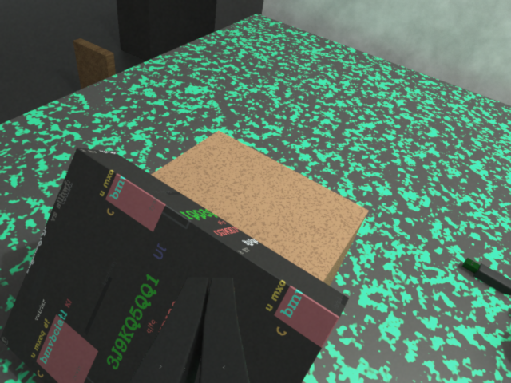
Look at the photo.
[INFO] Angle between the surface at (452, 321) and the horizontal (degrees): 0
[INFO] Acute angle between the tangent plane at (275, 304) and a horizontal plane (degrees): 55
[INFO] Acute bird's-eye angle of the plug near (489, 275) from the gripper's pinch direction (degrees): 38
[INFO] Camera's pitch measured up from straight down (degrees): 48
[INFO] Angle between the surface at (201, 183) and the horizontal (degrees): 0
